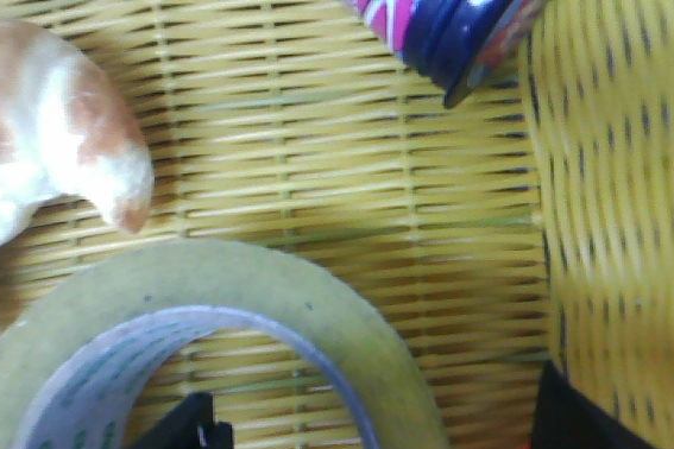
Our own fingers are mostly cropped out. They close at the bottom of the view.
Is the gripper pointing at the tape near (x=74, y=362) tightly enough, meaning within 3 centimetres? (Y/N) N.
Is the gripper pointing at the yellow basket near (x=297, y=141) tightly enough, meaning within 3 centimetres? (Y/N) N.
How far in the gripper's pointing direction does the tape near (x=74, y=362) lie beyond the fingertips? 1.5 centimetres.
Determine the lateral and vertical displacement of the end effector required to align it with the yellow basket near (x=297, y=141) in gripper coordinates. Left: 2.5 centimetres, up: 4.4 centimetres.
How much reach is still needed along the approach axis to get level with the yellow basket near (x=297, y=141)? 8.9 centimetres.
